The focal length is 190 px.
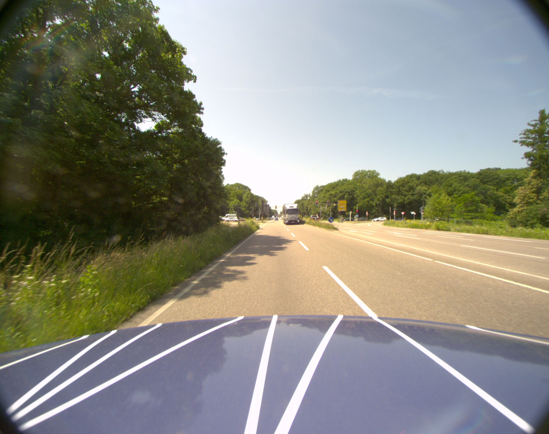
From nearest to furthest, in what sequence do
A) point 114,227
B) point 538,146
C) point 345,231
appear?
point 114,227 → point 345,231 → point 538,146

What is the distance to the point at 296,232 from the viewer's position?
19883 mm

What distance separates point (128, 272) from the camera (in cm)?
364

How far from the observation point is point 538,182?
36102 mm

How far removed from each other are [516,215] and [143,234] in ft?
195

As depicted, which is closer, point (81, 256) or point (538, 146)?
point (81, 256)

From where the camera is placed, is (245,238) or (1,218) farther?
(245,238)

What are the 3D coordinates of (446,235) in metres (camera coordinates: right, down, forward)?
(16.15, 1.55, 18.17)

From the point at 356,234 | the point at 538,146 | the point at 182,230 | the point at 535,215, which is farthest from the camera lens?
the point at 538,146

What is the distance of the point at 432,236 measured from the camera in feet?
55.4

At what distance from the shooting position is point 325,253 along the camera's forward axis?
28.0 feet

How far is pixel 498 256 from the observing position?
26.4 feet

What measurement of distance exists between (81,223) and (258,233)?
12284 millimetres

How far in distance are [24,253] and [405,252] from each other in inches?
650

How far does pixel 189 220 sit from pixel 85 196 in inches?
350

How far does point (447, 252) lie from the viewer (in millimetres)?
8744

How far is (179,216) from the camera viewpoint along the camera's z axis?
1954cm

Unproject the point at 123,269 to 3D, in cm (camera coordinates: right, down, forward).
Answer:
(-344, 112, 435)

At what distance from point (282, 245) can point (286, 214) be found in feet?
85.1

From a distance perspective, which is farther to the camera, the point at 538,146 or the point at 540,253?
the point at 538,146

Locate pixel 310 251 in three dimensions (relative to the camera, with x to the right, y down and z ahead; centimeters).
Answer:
(164, 151, 906)

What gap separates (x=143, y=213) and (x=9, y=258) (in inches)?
349

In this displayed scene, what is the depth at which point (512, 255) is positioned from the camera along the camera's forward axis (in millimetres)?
8571
